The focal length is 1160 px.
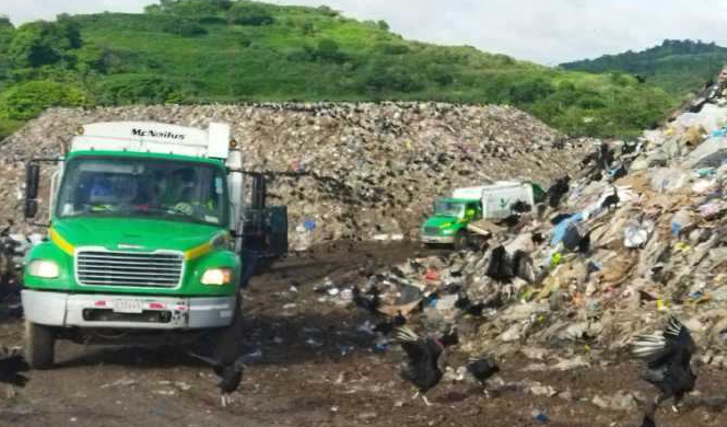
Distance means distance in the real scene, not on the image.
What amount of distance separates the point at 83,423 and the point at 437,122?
33.8m

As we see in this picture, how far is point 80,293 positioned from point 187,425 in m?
2.67

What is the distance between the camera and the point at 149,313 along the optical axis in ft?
38.0

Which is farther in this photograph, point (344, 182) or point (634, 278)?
point (344, 182)

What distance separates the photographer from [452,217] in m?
30.3

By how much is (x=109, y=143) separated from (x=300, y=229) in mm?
19625

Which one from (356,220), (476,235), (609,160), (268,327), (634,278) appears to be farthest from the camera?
(356,220)

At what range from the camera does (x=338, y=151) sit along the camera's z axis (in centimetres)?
3854

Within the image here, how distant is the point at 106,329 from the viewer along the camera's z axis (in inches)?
460

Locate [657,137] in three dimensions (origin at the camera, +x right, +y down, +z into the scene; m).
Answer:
(4.57, -1.18, 17.97)

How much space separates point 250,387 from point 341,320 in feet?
18.8

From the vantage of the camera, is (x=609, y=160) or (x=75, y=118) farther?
(x=75, y=118)

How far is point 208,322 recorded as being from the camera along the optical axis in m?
11.7

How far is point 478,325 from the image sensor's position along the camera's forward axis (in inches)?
577

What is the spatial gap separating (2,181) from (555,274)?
83.5 feet

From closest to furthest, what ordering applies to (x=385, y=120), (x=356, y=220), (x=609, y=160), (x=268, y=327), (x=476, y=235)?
(x=268, y=327) → (x=609, y=160) → (x=476, y=235) → (x=356, y=220) → (x=385, y=120)

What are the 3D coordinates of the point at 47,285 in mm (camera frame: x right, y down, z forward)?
(-3157, 716, 11564)

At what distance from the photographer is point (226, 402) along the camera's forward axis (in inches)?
413

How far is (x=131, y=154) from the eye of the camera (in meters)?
12.6

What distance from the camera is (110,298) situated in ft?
37.7

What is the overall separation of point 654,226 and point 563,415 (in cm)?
521

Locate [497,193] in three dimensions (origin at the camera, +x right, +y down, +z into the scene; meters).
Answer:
(3.62, -0.54, 31.12)

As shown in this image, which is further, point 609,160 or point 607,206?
point 609,160
